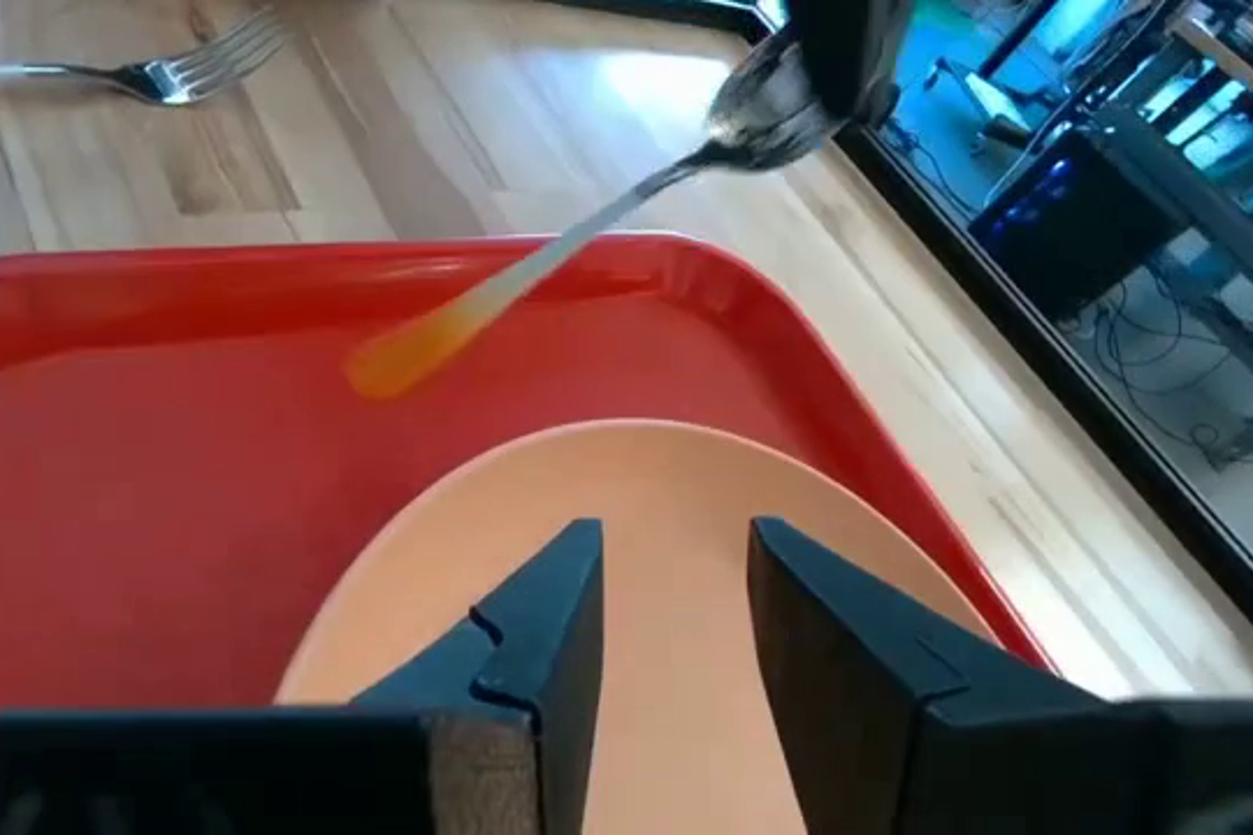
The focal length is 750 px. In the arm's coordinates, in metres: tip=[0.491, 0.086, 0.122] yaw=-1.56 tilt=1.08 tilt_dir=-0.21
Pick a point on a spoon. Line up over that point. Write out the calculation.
Spoon: pixel (771, 124)
Going straight down, the gripper lands at: (466, 768)
Error right in the picture ≈ 0.033 m
Error up in the picture ≈ 0.134 m
Picture right, in the arm's axes = (cos(yaw), sin(yaw)) = (cos(-1.56), sin(-1.56)) = (0.011, -1.000)
Picture up, in the arm's axes = (-sin(yaw), cos(yaw)) = (1.000, 0.011)
Move = error right · picture right + error up · picture up = 0.033 · (0.011, -1.000) + 0.134 · (1.000, 0.011) = (0.134, -0.032) m
Target = tip + move = (0.491, 0.086) + (0.134, -0.032) = (0.625, 0.054) m
Distance to move = √(0.134² + (-0.032)²) = 0.138 m
Lined up to begin with (within 0.02 m)? 0.138 ≥ 0.02, so no
